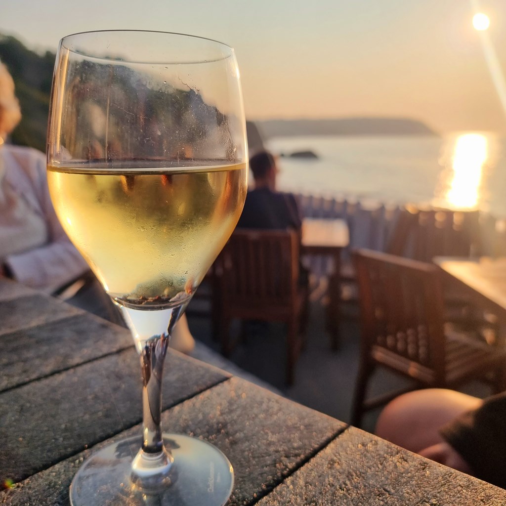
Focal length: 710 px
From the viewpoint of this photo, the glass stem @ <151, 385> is 27.9 centimeters away.
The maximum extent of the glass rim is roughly 6.8 centimeters.
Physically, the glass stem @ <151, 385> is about 7.1 centimeters in length.
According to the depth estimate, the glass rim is 27.6 centimeters from the camera.
